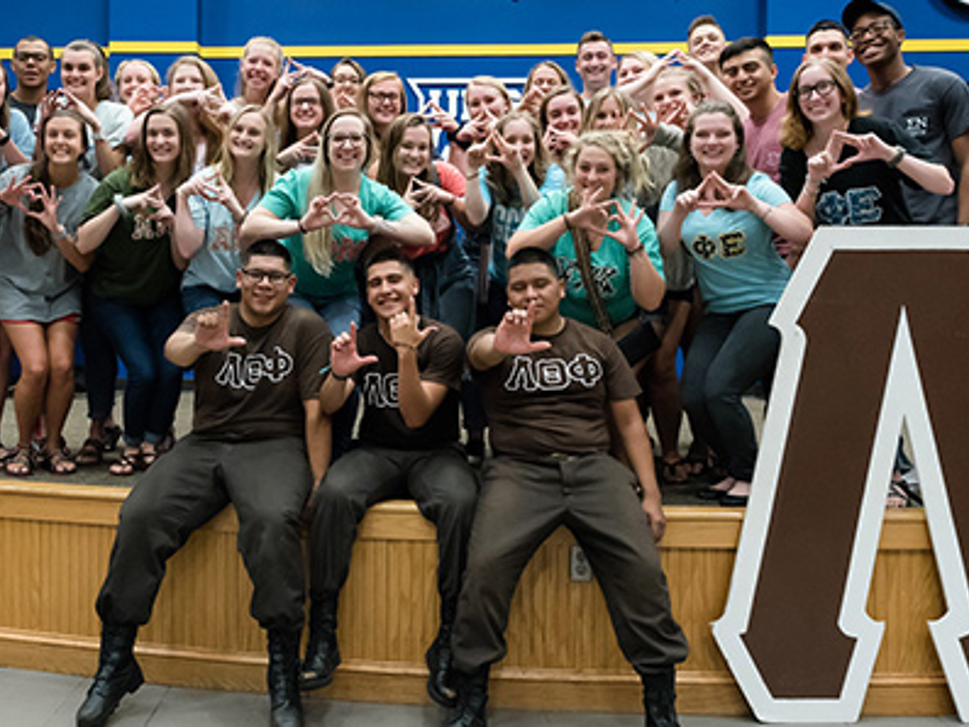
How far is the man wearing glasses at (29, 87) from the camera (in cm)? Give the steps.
Edges: (36, 36), (31, 127)
Actual size ≈ 33.0 cm
Apparent size = √((36 − 31)² + (127 − 36)²) = 91 px
Focal length ≈ 960 px
Depth = focal length × actual size / apparent size = 960 × 33.0 / 91 = 348.1 cm
